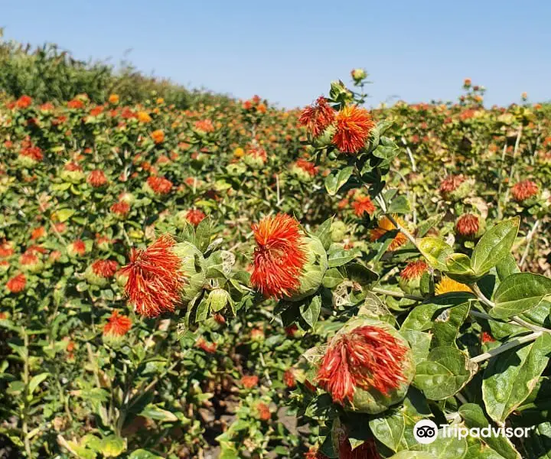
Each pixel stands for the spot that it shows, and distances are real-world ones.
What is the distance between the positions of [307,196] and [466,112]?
175 centimetres

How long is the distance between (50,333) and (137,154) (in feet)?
5.25

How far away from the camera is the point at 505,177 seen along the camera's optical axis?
3578mm

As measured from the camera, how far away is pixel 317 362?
808 mm

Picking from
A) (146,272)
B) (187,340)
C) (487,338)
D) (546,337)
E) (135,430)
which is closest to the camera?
(546,337)

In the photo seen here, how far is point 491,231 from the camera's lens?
92 centimetres

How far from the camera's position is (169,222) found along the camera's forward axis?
2.43 m

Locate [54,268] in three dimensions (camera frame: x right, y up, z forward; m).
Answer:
(-1.29, -0.23, 2.73)

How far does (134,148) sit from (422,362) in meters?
3.20

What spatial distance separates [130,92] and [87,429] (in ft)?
42.6

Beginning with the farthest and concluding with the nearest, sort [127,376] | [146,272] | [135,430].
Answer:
[135,430], [127,376], [146,272]

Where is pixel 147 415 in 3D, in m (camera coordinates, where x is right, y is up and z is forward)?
(-0.60, -0.87, 2.18)

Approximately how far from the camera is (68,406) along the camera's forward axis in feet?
9.27

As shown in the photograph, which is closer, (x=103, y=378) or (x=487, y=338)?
(x=487, y=338)

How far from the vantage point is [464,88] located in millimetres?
7047

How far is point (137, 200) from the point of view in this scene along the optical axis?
2480 millimetres

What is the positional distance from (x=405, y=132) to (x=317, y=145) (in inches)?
77.4

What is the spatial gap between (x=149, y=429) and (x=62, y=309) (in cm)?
88

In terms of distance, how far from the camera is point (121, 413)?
2186 millimetres

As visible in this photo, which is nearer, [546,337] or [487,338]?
[546,337]

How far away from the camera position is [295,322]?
106cm

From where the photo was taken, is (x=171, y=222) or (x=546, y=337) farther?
(x=171, y=222)

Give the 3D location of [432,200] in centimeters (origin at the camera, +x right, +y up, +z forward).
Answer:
(100, 18, 297)
